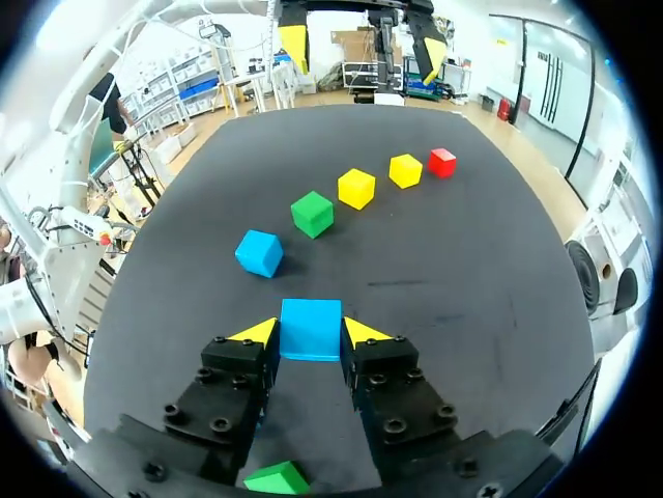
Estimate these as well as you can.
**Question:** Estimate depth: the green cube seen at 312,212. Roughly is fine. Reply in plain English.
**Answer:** Its depth is about 21 centimetres.

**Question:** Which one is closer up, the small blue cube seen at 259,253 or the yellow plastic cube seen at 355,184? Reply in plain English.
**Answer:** The small blue cube, by the look of it.

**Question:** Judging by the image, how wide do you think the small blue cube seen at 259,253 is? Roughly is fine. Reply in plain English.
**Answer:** My estimate is 4 centimetres.

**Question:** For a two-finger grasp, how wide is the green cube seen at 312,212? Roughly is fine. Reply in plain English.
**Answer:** Just about 4 centimetres.

